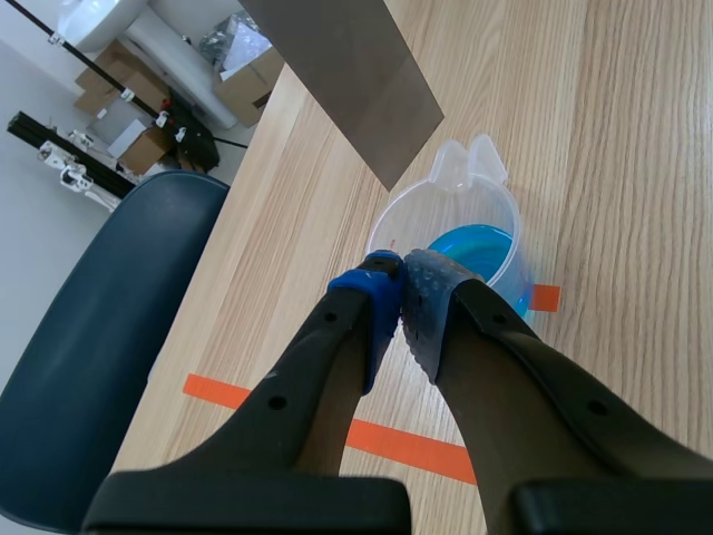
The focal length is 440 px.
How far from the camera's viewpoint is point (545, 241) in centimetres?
30.9

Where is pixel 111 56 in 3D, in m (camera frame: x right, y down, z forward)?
(-1.176, -1.039, 2.051)

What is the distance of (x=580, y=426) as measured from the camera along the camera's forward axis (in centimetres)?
6.2

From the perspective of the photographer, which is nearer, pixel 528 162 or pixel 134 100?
pixel 528 162

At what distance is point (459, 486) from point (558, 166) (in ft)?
0.78

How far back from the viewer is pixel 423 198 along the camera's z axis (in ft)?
0.92

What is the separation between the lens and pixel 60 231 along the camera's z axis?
5.421 ft

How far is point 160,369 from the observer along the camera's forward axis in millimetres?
473

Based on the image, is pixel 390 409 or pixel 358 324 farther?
pixel 390 409

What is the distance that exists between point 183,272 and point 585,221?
45.9cm

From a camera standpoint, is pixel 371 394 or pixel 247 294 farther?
pixel 247 294

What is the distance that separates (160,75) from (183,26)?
10.36 inches

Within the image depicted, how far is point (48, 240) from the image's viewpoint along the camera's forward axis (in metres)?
1.60

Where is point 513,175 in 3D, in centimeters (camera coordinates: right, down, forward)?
(12.1, -7.9, 34.7)

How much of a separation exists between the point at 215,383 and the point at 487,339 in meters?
0.38

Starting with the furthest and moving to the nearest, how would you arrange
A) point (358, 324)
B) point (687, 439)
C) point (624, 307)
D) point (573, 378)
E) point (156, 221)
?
1. point (156, 221)
2. point (624, 307)
3. point (687, 439)
4. point (358, 324)
5. point (573, 378)

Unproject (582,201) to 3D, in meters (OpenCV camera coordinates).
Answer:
(0.156, -0.052, 0.307)

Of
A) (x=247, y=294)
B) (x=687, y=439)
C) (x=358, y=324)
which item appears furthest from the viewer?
(x=247, y=294)

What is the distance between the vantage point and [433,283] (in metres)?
0.11

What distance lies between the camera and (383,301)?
111mm

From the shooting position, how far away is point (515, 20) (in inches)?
16.68

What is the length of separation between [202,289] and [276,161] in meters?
0.18

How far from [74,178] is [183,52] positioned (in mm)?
939
